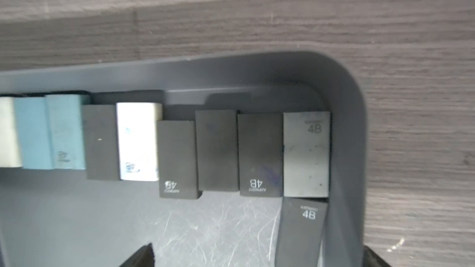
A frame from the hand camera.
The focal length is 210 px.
right or left: where does the dark eraser at pixel (259, 127) have to go to get to the white eraser at pixel (138, 115)?
(A) right
(B) left
-> B
Along the gripper's pointing axis, does a displacement of 0.09 m leave the fingertips short of the plane level with the dark eraser at pixel (259, 127)?
(A) Yes
(B) No
-> B
do the fingertips overshoot the white eraser at pixel (138, 115) when the gripper goes 0.071 m forward?
(A) Yes
(B) No
-> A
Which vertical direction in the image leads the gripper toward the white eraser at pixel (138, 115)?
(A) down
(B) up
-> B
